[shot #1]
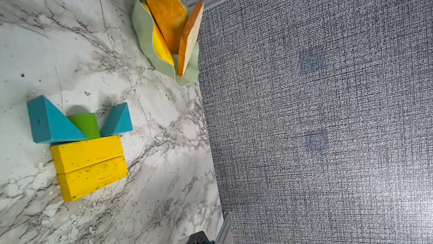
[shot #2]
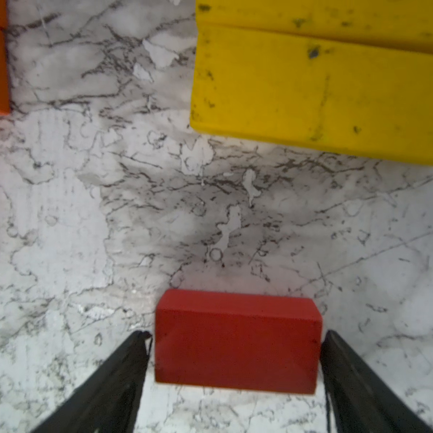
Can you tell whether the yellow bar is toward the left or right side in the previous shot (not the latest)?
Left.
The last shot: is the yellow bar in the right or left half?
Right.
